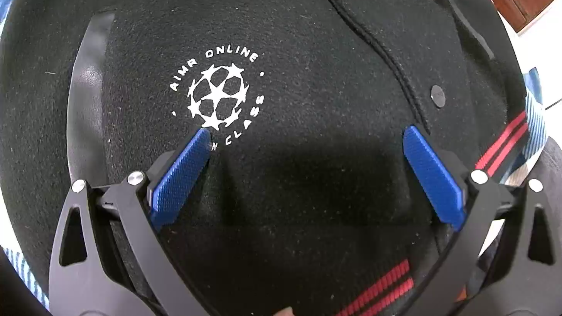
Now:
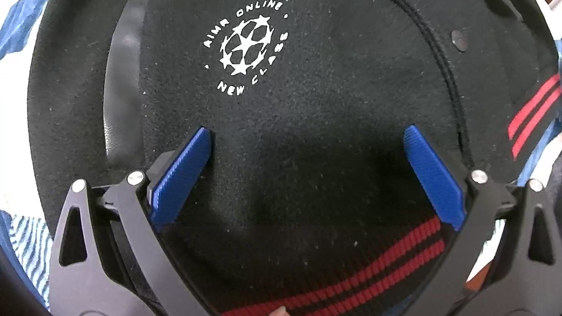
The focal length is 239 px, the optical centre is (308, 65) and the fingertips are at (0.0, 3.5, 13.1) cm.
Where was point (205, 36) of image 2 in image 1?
[171, 77]
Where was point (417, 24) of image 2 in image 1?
[398, 79]
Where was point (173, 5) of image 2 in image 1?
[138, 35]
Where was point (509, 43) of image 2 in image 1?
[480, 87]
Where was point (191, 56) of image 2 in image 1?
[157, 100]
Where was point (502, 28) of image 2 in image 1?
[474, 71]
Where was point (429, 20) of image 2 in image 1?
[410, 76]
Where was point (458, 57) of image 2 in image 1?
[435, 115]
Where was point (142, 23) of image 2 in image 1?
[104, 55]
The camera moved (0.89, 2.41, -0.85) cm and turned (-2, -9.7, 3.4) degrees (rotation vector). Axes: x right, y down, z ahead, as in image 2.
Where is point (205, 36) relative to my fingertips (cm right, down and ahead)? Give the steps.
In image 1: (171, 77)
Lens distortion: too large to triangulate
Depth ≈ 12.6 cm
Right of the camera ≈ -5.9 cm
Down from the camera ≈ -1.6 cm
Offset = (right, down, depth) - fingertips = (-5.9, -1.6, 12.6) - (0.0, 3.5, 13.1) = (-5.9, -5.1, -0.5) cm
Between the fingers? no
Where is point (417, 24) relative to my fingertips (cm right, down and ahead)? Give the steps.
In image 1: (398, 79)
Lens distortion: too large to triangulate
Depth ≈ 12.8 cm
Right of the camera ≈ 6.4 cm
Down from the camera ≈ -2.4 cm
Offset = (right, down, depth) - fingertips = (6.4, -2.4, 12.8) - (0.0, 3.5, 13.1) = (6.4, -5.9, -0.3) cm
Between the fingers? no
